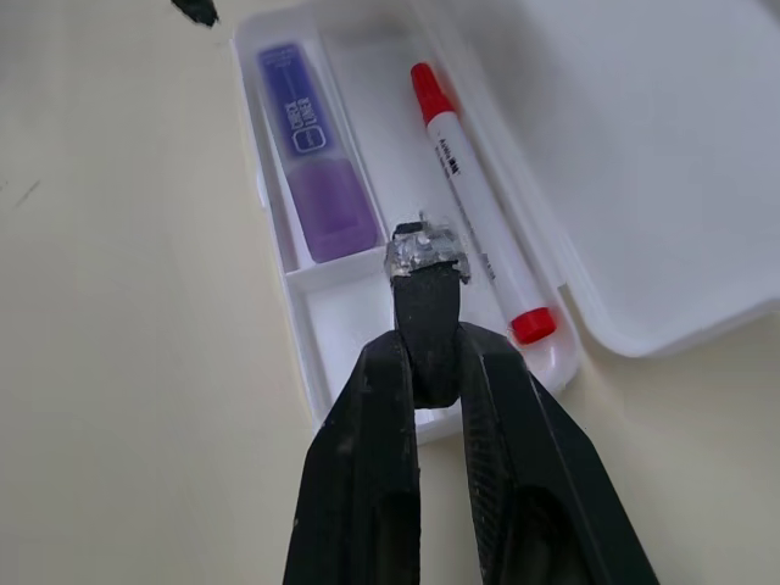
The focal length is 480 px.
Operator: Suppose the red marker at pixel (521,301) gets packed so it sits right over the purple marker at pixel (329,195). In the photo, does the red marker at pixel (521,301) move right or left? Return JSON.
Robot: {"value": "left"}
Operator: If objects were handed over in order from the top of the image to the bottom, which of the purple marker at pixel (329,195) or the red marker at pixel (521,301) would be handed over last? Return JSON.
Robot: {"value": "the red marker"}
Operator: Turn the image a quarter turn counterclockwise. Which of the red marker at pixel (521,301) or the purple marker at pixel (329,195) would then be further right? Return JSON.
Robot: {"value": "the red marker"}
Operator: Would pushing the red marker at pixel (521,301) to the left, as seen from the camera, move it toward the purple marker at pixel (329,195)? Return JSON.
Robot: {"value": "yes"}
